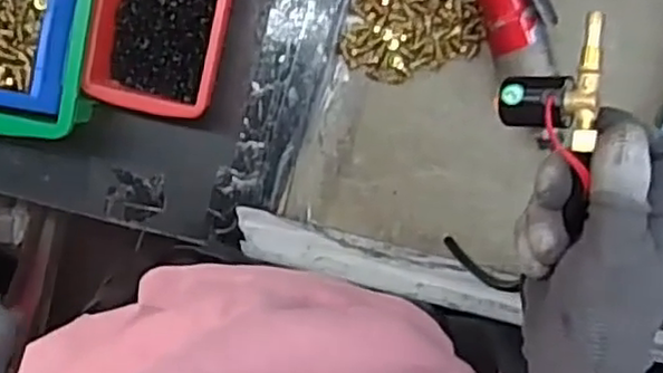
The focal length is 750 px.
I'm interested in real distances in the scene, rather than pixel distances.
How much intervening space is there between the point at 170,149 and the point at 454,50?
0.791ft

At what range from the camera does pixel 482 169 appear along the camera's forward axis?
0.611 meters

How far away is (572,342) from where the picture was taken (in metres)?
0.353

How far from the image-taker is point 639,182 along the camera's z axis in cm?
34.8

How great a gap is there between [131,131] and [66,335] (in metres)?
0.218

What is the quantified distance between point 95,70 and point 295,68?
6.17 inches

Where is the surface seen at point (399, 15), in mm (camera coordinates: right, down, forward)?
(51, -134, 595)

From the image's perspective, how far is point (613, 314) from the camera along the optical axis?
0.345 meters

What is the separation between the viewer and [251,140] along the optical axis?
0.606 meters

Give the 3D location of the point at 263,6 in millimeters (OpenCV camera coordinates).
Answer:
(-55, -144, 597)

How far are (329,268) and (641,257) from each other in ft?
1.021

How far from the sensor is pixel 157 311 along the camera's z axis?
0.424 metres

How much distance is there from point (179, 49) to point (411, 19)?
18.3 centimetres

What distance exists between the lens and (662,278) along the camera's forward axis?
346 millimetres

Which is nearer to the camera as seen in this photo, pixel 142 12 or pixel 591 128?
pixel 591 128

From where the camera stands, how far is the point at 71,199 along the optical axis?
0.623 m

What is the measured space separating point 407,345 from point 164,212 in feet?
0.902

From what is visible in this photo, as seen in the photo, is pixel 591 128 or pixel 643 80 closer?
pixel 591 128

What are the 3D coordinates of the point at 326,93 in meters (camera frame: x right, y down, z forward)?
(-0.006, -0.075, 0.607)

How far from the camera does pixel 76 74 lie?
536 millimetres

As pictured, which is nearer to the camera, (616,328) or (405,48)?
(616,328)
